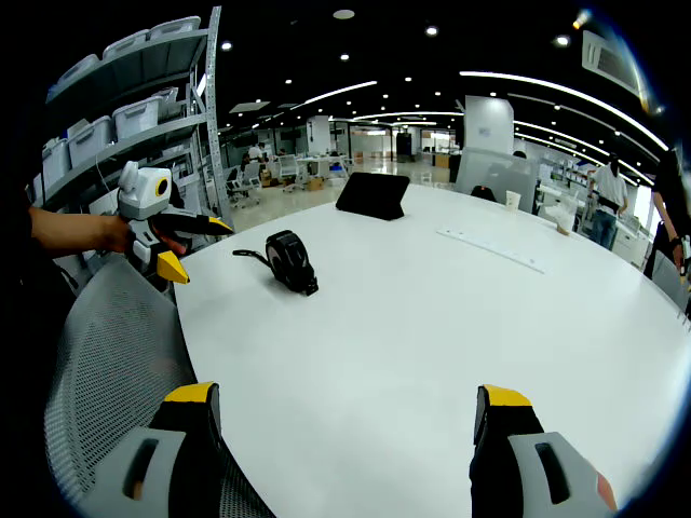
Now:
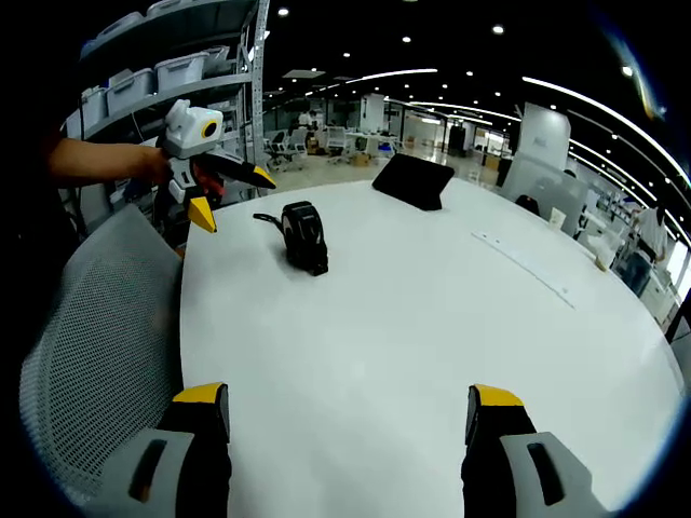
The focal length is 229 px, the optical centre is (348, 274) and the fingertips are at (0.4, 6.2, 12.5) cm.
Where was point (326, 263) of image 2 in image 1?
[315, 283]
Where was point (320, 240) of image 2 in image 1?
[305, 263]
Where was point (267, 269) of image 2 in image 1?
[260, 297]
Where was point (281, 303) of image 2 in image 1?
[283, 325]
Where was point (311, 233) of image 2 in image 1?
[298, 258]
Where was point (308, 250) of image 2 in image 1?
[296, 274]
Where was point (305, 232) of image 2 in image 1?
[292, 258]
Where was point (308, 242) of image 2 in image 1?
[295, 266]
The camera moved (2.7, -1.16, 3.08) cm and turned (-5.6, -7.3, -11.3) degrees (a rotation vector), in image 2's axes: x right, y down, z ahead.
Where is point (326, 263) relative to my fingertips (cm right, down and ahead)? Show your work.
Match in image 1: (315, 283)
Lens distortion: small
Corrected for the turn = (315, 283) rotated by (5.6, 7.3, 11.3) degrees = (345, 257)
Parallax in x = 345 - 326 = 19 px
Pixels from centre = 345 - 348 = -3 px
Depth = (focal length * move right - pixels from centre * move ahead) / parallax = (229 * 2.7 - (-3) * 3.08) / 19 = (618.3 - (-9.24)) / 19 = 627.54 / 19 = 33.0 cm
Right of the camera = (x - centre x) * depth / focal length = (326 - 348) * 33.0 / 229 = -3.2 cm
Down from the camera = (y - centre y) * depth / focal length = (263 - 274) * 33.0 / 229 = -1.6 cm
Offset = (right, down, depth) - fingertips = (-3.2, -1.6, 33.0) - (0.4, 6.2, 12.5) = (-3.6, -7.8, 20.5) cm
Between the fingers? no
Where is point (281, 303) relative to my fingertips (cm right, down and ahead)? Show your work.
Match in image 1: (283, 325)
Lens distortion: small
Corrected for the turn = (283, 325) rotated by (5.6, 7.3, 11.3) degrees = (308, 291)
Parallax in x = 308 - 281 = 27 px
Pixels from centre = 308 - 348 = -40 px
Depth = (focal length * move right - pixels from centre * move ahead) / parallax = (229 * 2.7 - (-40) * 3.08) / 27 = (618.3 - (-123.2)) / 27 = 741.5 / 27 = 27.5 cm
Right of the camera ≈ -8.3 cm
Down from the camera ≈ 3.7 cm
Offset = (right, down, depth) - fingertips = (-8.3, 3.7, 27.5) - (0.4, 6.2, 12.5) = (-8.7, -2.5, 15.0) cm
Between the fingers? no
